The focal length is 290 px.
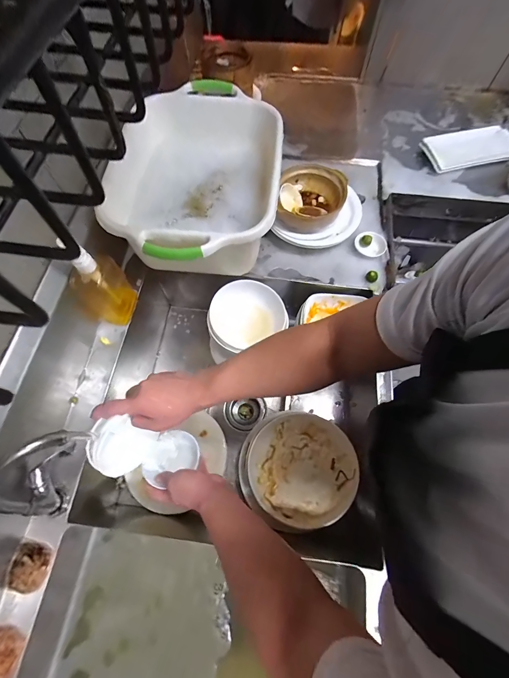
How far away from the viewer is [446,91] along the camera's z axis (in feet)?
3.155

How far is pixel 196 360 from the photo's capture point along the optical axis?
2.767 ft

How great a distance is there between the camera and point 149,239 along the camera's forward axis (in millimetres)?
517

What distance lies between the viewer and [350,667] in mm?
226

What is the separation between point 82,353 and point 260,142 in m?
0.607

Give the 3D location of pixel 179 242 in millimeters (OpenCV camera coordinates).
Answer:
(-132, -171, 515)

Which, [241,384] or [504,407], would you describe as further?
[241,384]

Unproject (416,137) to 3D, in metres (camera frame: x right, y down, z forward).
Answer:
(0.476, -0.590, 0.859)

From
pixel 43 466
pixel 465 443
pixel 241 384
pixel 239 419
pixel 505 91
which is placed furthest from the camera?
pixel 505 91

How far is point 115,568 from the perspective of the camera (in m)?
0.578

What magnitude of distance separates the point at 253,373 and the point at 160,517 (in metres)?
0.432

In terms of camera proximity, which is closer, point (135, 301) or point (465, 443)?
point (465, 443)

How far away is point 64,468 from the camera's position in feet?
1.765

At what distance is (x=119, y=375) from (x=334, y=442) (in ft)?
1.876

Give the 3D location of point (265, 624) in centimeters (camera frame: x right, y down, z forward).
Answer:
(1.2, 28.8, 29.6)

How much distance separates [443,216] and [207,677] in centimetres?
113.4

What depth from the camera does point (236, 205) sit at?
2.351ft

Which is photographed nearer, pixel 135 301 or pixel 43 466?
pixel 43 466

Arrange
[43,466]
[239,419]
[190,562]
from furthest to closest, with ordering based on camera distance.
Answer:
[239,419] → [190,562] → [43,466]

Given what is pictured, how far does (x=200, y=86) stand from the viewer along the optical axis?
686 millimetres

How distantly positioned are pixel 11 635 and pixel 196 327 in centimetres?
67.9

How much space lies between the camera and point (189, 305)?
0.876 meters

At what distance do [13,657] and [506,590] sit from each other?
66.3 cm
